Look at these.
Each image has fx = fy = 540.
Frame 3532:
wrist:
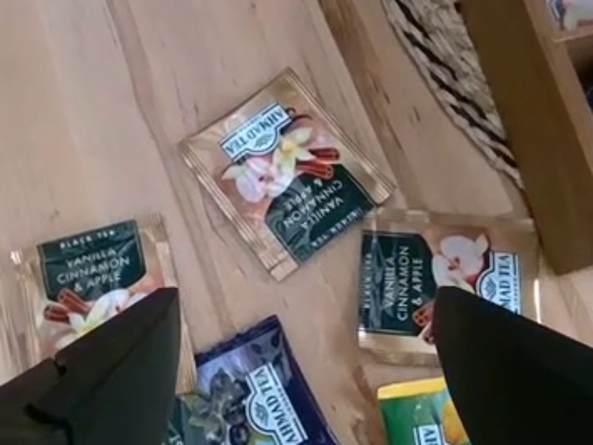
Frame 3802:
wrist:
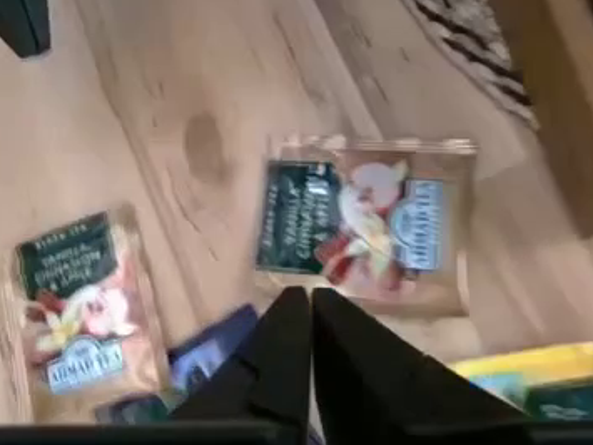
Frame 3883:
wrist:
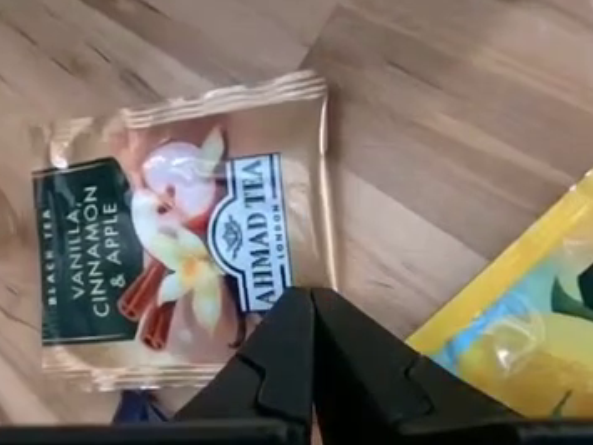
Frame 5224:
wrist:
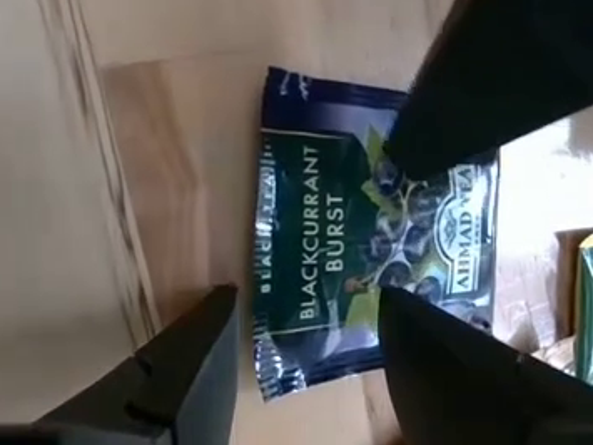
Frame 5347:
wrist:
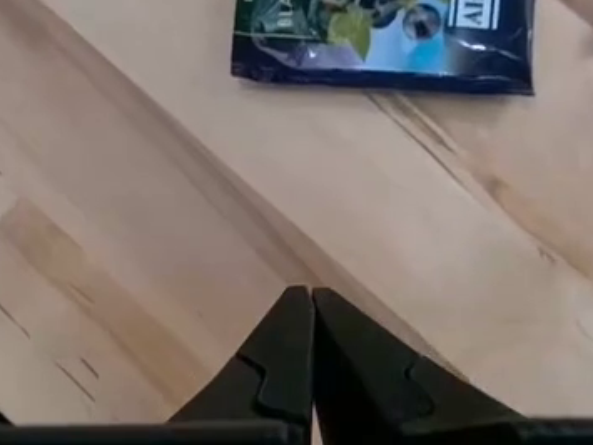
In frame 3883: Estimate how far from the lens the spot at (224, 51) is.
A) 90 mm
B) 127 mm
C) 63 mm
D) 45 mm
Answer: B)
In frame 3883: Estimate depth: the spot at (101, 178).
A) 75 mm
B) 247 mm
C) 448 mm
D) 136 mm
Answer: D)
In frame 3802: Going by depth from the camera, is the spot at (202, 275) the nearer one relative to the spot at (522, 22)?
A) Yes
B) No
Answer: B)
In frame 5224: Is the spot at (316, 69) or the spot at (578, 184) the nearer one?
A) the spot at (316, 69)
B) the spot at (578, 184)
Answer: A)
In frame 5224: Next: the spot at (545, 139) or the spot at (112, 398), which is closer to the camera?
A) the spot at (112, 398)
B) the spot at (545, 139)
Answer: A)
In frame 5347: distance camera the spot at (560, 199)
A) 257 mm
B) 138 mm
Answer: B)
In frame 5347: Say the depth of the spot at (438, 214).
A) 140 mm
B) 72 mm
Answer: A)
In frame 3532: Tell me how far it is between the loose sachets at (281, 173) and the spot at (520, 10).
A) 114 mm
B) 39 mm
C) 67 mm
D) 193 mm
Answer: A)
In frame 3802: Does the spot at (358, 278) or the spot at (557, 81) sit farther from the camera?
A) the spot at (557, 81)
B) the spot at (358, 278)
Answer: B)
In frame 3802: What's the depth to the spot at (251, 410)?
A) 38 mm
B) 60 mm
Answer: B)
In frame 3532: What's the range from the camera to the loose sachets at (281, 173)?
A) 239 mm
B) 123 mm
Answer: A)
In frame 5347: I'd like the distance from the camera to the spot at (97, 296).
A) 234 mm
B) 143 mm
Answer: B)
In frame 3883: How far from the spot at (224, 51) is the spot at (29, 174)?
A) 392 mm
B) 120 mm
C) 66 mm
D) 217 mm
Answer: C)
